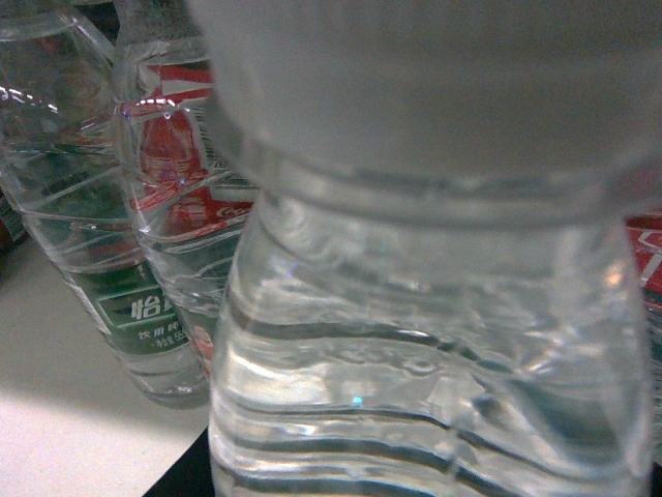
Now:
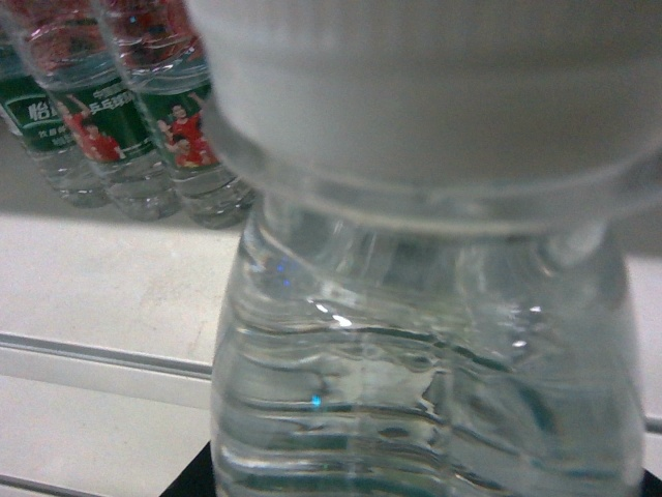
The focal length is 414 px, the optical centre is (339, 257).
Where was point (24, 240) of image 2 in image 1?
[89, 471]
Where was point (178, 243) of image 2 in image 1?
out of view
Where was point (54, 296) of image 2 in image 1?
out of view
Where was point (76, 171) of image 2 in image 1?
[179, 372]
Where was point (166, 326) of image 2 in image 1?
out of view
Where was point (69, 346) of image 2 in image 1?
out of view
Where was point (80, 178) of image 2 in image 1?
[183, 380]
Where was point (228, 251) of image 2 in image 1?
out of view
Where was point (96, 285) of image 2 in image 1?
out of view
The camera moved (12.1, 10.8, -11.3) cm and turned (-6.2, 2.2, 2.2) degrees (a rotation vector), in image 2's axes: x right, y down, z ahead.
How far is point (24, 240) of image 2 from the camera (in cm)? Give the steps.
Match in image 1: (89, 471)
Lens distortion: small
With the camera's turn undone = (89, 471) rotated by (6.2, -2.2, -2.2) degrees = (87, 430)
Parallax in y = 430 - 240 = 190 px
Pixels from centre = 430 - 257 = 173 px
Depth = (focal length * move down - pixels from centre * move ahead) / parallax = (414 * 10.8 - 173 * (-11.3)) / 190 = (4471.2 - (-1954.9)) / 190 = 6426.1 / 190 = 33.8 cm
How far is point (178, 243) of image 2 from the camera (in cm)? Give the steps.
Match in image 1: out of view, so can't triangulate
Estimated depth ≈ 31.8 cm
